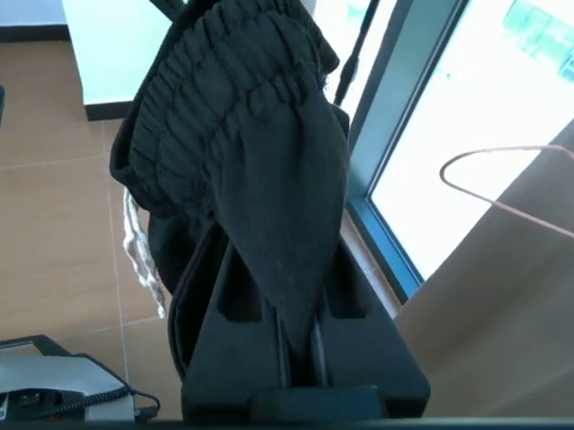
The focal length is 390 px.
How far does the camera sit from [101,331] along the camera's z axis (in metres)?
1.141

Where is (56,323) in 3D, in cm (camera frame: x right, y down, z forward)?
(-71.0, 33.5, 112.7)

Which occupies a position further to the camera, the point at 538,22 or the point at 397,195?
the point at 397,195

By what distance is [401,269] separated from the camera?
151.8cm

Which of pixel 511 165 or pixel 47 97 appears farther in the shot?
pixel 47 97

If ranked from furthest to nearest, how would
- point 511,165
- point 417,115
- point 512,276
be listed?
1. point 417,115
2. point 511,165
3. point 512,276

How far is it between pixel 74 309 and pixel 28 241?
1.101ft

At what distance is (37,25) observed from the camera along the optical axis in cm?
195.0

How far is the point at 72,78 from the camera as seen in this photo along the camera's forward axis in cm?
192.3

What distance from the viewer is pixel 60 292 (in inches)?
46.80

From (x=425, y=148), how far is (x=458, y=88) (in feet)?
0.769

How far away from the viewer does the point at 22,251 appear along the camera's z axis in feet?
4.096

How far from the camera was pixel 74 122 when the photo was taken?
1.714 meters

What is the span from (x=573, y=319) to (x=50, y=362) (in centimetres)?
108.0

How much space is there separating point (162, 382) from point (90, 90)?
1.284 m

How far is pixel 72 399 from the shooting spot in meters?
0.829

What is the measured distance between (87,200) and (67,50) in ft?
3.863

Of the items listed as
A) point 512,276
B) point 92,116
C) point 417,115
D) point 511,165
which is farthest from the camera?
point 92,116

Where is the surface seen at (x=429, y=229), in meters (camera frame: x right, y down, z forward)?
(0.501, 0.053, 1.422)

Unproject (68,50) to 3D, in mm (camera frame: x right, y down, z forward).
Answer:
(-1239, -936, 2079)

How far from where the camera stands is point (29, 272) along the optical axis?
1.207m

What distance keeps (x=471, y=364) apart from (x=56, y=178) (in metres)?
1.545

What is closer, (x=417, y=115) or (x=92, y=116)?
(x=417, y=115)
